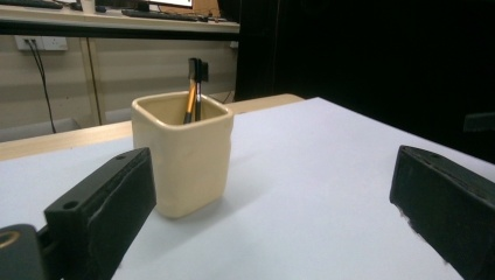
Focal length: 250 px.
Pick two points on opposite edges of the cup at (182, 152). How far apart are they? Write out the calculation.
True span ≈ 13.5 cm
Opposite edges: (182, 92), (182, 216)
Span in pixels = 216 − 92 = 124 px
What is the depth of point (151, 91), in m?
1.529
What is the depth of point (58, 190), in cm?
28.0
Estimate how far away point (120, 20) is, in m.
1.212
